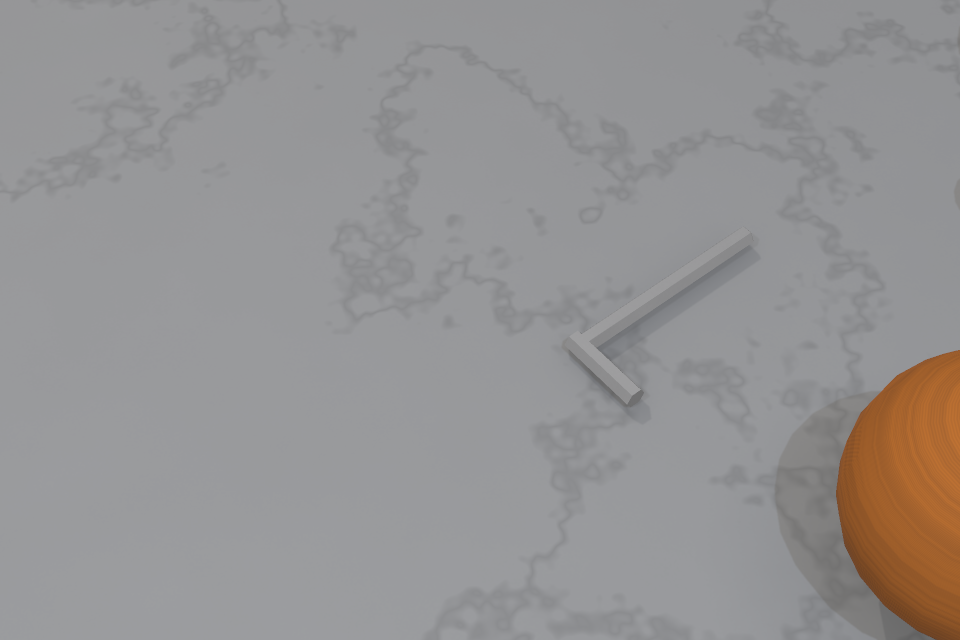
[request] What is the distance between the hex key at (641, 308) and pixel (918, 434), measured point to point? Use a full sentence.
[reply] Pixel (918, 434) lies at a distance from the hex key at (641, 308) of about 11.7cm.
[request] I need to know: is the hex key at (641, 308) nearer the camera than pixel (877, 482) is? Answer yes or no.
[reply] No.
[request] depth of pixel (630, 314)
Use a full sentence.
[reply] The distance between the camera and pixel (630, 314) comes out to 45.8cm.
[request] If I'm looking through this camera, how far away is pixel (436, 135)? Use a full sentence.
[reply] The distance between the camera and pixel (436, 135) comes out to 51.2cm.
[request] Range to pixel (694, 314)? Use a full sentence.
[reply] Pixel (694, 314) sits 46.5cm from the camera.
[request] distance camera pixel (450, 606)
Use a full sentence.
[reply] Pixel (450, 606) sits 40.6cm from the camera.
